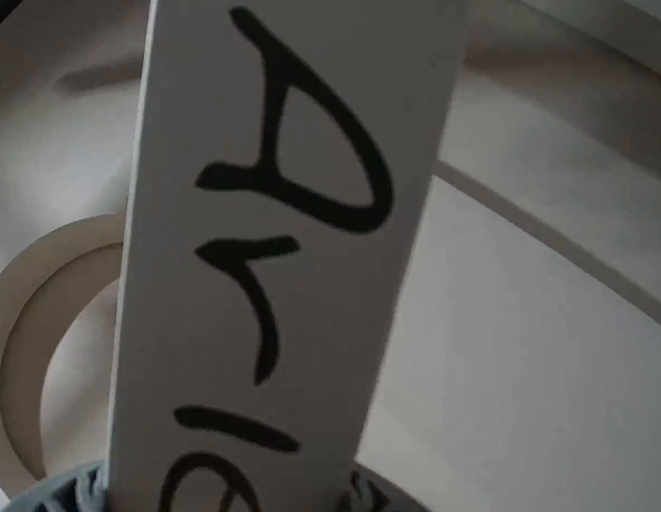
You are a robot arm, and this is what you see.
- I'm trying to figure out if point column 535, row 502 or point column 78, row 160 is closer to the camera. Which?
- It's point column 535, row 502.
- I'm trying to figure out if point column 32, row 53 or point column 65, row 222 is closer to the camera. Which?
- It's point column 65, row 222.
- I'm trying to figure out if point column 565, row 189 or point column 437, row 402 is closer to the camera. Which?
- It's point column 437, row 402.
